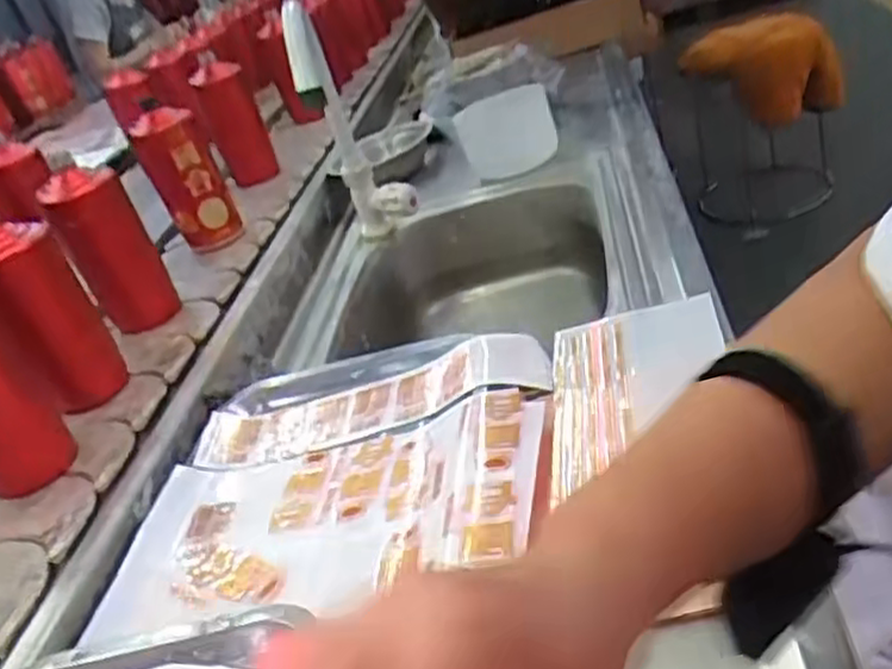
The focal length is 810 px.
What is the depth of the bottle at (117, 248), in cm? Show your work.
Endpoints: (65, 166), (154, 328)
Physical size ≈ 19.9 cm
Size in pixels = √((154 − 65)² + (328 − 166)²) = 185 px
Depth = focal length × physical size ÷ size in pixels = 810 × 19.9 ÷ 185 = 87.1 cm
